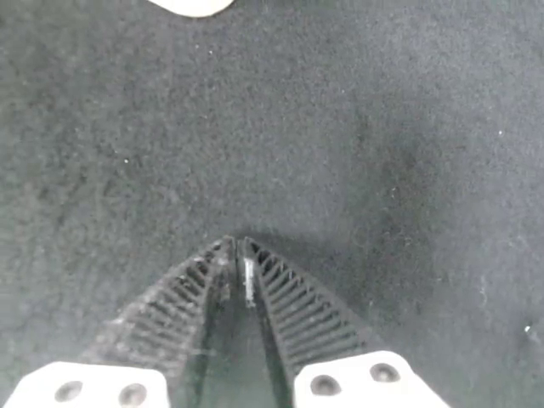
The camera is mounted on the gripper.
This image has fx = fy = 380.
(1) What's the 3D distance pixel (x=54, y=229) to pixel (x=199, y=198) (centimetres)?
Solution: 4.3 centimeters
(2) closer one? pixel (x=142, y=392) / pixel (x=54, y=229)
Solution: Pixel (x=142, y=392)
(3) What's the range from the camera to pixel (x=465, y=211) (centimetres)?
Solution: 15.5 centimeters
